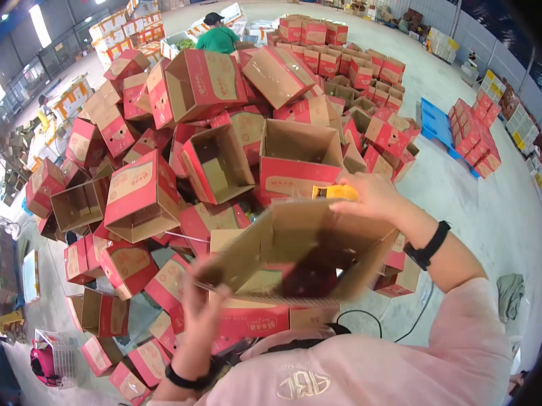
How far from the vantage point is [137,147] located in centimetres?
100.8

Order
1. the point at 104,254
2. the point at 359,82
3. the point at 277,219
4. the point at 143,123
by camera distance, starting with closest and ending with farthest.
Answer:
the point at 277,219 < the point at 104,254 < the point at 143,123 < the point at 359,82

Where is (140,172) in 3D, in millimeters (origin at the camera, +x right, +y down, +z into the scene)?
(-501, -120, 681)

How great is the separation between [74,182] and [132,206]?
3.848 ft

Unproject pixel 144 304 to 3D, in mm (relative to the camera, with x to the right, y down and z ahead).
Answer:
(-772, 626, 997)

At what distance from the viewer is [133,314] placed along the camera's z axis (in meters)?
0.946

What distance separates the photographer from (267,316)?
57.8 cm

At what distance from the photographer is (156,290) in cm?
84.9

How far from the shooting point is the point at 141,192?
2.066ft

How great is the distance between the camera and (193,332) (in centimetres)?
24.0

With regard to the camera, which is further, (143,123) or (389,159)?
(389,159)

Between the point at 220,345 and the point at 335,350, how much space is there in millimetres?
683

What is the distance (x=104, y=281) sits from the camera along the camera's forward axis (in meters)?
1.031

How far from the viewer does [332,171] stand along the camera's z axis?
0.652m

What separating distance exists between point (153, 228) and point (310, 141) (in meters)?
0.731

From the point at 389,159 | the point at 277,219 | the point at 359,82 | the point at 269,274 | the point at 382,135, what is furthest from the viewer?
the point at 359,82

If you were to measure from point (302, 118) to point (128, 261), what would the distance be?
1120 mm

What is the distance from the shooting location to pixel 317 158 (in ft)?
2.884

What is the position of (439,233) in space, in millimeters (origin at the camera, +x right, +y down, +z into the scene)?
(274, 47, 251)

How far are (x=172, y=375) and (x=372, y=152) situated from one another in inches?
57.81

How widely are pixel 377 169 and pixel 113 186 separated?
58.08 inches

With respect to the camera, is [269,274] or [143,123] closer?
[269,274]

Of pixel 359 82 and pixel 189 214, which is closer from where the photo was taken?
pixel 189 214
